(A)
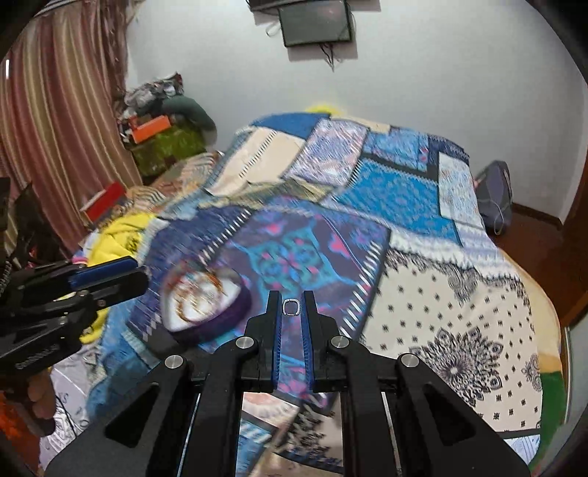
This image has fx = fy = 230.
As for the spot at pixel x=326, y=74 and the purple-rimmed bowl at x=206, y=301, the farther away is the spot at pixel x=326, y=74.
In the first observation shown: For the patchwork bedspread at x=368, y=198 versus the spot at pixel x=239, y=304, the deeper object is the patchwork bedspread at x=368, y=198.
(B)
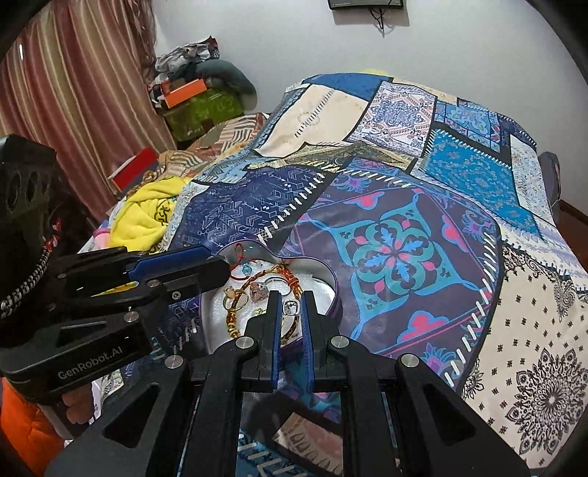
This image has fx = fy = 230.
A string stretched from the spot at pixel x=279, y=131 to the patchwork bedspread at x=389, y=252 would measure 40.8 cm.
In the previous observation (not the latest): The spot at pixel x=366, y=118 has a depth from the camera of 118.5 cm.
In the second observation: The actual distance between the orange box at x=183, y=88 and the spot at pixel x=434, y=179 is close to 151.3 cm.
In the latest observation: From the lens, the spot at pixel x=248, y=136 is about 87.5 cm away.
